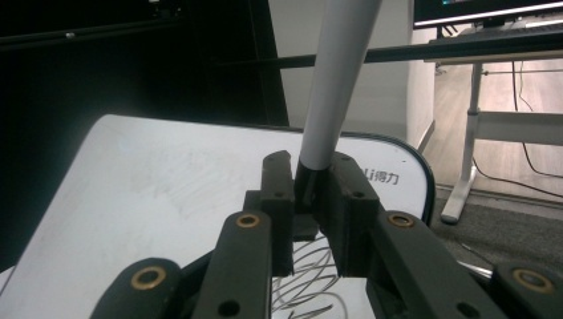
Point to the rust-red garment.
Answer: I don't see the rust-red garment anywhere in the frame.
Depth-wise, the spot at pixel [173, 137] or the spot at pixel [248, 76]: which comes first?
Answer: The spot at pixel [173, 137]
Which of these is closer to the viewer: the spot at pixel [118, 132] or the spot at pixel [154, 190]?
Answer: The spot at pixel [154, 190]
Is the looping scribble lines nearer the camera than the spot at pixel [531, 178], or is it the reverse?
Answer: The looping scribble lines
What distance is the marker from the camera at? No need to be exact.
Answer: 64 millimeters
